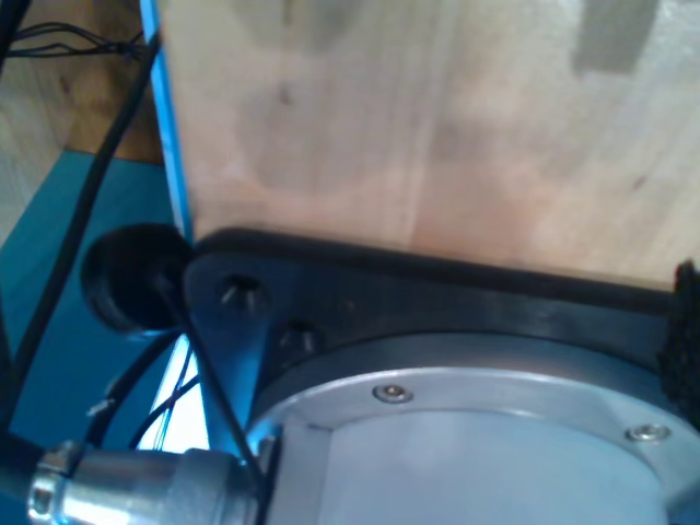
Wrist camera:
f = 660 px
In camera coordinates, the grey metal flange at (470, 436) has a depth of 0.133 metres.
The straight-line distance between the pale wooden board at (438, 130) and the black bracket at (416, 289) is 0.032 metres.
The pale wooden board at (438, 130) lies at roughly 0.104 metres from the camera.
